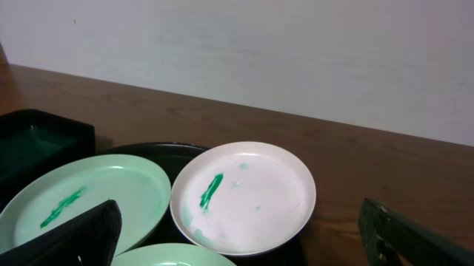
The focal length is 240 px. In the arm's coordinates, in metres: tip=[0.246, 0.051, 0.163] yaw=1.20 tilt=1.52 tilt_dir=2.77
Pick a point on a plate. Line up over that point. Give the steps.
Plate: pixel (244, 189)
Where the gripper would land: below the picture
Gap right in the picture ≈ 0.018 m
Gap up in the picture ≈ 0.191 m
Picture right, in the arm's axes = (cos(yaw), sin(yaw)) = (cos(1.20), sin(1.20)) = (0.362, 0.932)
Picture up, in the arm's axes = (-sin(yaw), cos(yaw)) = (-0.932, 0.362)
Move = gap right * picture right + gap up * picture up = 0.018 * (0.362, 0.932) + 0.191 * (-0.932, 0.362) = (-0.171, 0.086) m
New position = tip + move = (0.246, 0.051) + (-0.171, 0.086) = (0.075, 0.137) m
Length of the move = sqrt((-0.171)^2 + 0.086^2) = 0.191 m
Lined up before moving (within 0.02 m)? 0.191 >= 0.02, so no
